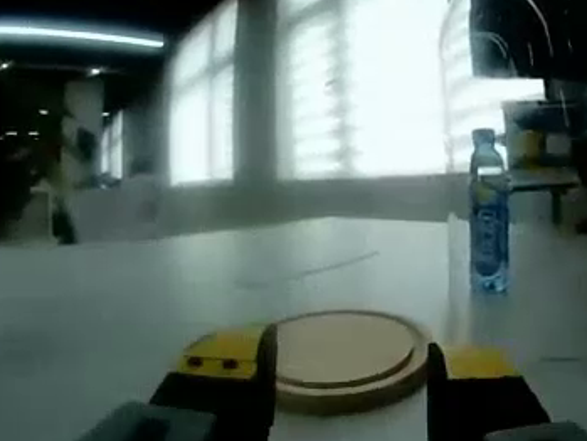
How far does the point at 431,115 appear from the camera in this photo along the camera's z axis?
1.56 meters

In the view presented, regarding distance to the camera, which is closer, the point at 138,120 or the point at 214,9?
the point at 214,9

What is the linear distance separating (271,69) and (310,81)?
47.9cm

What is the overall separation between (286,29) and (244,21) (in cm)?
68.0

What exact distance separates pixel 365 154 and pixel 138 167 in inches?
160.73

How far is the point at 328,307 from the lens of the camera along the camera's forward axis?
1.422ft

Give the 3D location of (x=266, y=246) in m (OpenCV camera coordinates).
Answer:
(-0.067, 0.065, 0.880)

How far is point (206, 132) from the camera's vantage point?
132.42 inches

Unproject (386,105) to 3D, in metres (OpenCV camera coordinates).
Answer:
(0.480, -0.608, 1.759)

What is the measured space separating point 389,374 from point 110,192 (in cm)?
143.3

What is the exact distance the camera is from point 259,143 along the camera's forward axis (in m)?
2.65

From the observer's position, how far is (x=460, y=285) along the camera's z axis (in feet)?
1.48

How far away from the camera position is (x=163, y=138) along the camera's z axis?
4.39 meters

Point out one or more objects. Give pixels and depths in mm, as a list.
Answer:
- tabletop (83, 329): 357 mm

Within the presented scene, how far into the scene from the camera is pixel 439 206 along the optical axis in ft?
5.15

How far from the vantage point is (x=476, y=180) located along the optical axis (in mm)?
386

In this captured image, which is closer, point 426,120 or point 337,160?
point 426,120

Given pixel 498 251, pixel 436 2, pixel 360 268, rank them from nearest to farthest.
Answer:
pixel 498 251 < pixel 360 268 < pixel 436 2
